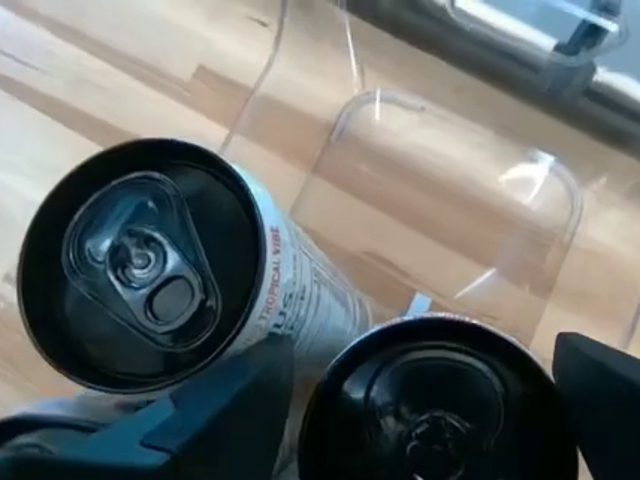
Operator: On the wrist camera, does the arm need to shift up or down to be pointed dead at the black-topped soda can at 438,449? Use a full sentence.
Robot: To point right at the black-topped soda can at 438,449, the image-frame shift for the gripper is down.
